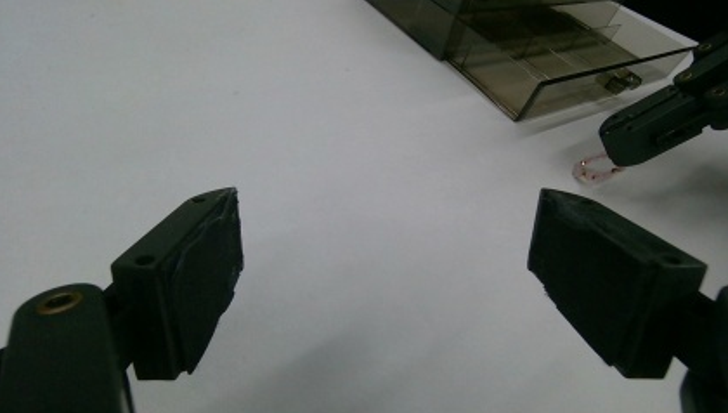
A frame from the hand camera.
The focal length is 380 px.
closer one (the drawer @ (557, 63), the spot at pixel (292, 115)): the spot at pixel (292, 115)
